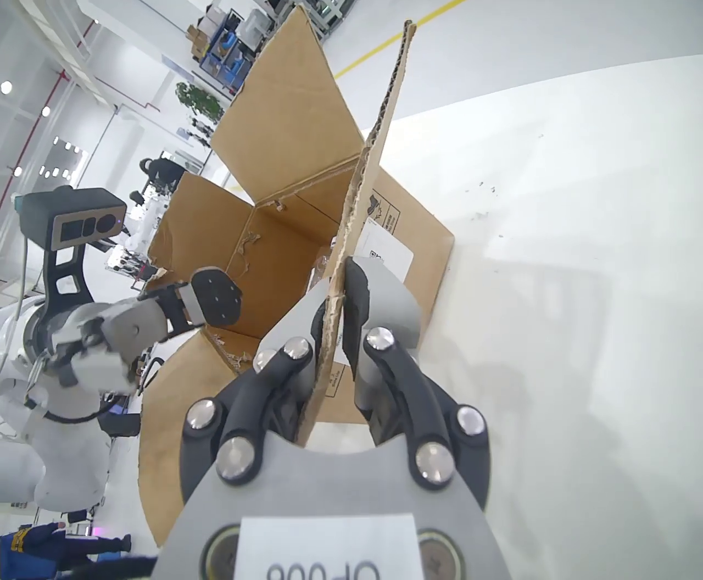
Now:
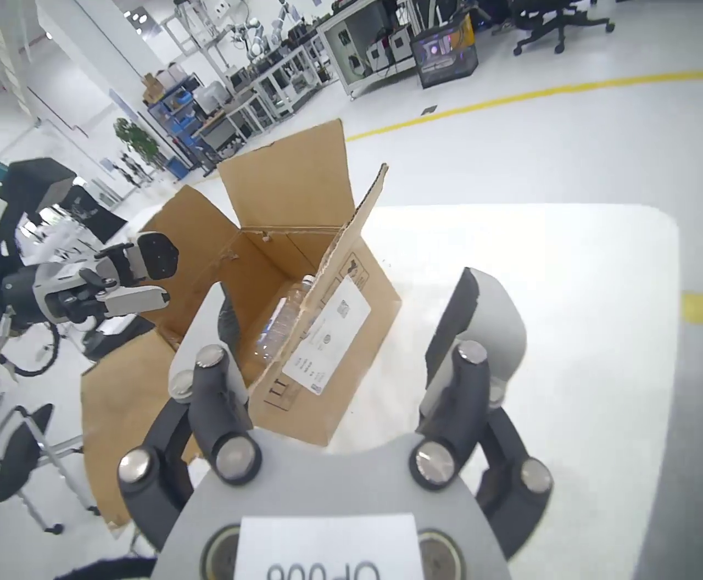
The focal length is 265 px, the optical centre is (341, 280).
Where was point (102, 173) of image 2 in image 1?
[182, 143]
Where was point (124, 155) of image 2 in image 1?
[193, 120]
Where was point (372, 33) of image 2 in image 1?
out of view
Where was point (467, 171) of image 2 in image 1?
[584, 29]
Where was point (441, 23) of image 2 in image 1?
out of view
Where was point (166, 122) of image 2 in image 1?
[219, 74]
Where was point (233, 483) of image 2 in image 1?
on the gripper
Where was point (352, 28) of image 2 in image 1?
out of view
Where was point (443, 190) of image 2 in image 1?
[551, 64]
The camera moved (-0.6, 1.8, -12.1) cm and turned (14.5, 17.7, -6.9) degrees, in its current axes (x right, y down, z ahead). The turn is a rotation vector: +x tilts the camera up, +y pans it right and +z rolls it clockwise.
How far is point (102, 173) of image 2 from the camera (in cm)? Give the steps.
Same point in image 1: (182, 143)
Lens distortion: too large to triangulate
Depth by eye: about 621.5 cm
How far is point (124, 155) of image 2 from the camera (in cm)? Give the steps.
Same point in image 1: (193, 120)
Lens distortion: too large to triangulate
Depth by eye: about 614.2 cm
